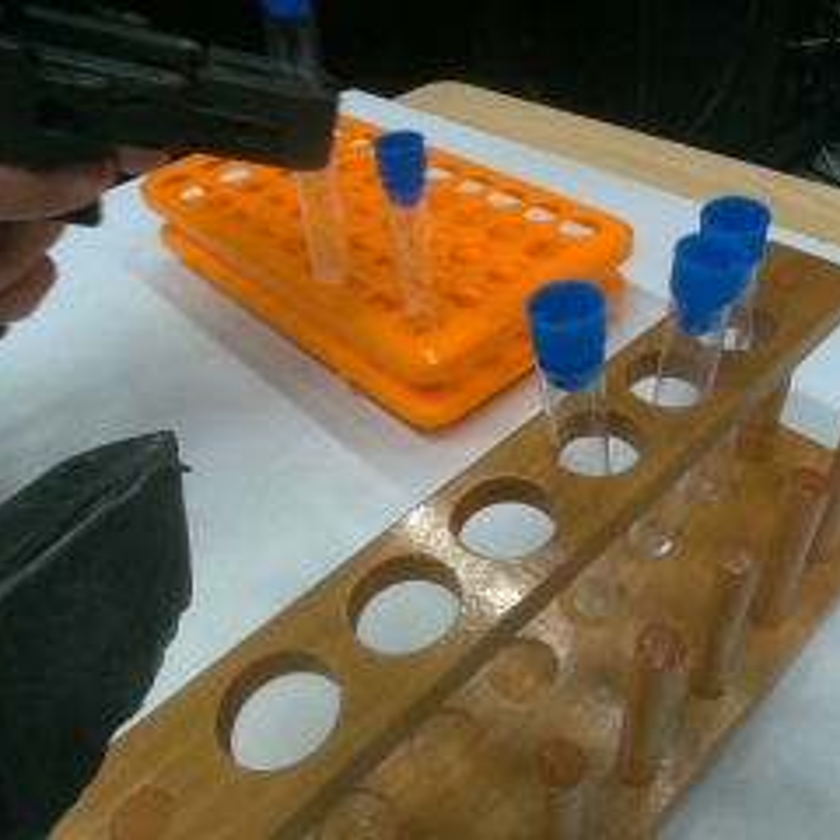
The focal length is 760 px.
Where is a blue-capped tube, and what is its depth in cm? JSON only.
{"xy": [400, 145], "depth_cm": 23.8}
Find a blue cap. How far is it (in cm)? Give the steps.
Location: (565, 306)
Edges: (565, 281), (565, 386)
Apparent span = 386 - 281 = 105 px
True span: about 2.2 cm
Distance from the camera = focal length * true span / apparent span = 760 * 2.2 / 105 = 15.9 cm
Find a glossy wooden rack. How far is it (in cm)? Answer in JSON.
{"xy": [666, 659], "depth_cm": 15.1}
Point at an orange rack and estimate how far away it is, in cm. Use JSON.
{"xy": [519, 236], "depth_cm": 33.4}
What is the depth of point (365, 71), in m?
1.423
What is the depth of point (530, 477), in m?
0.173
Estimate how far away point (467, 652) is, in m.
0.143
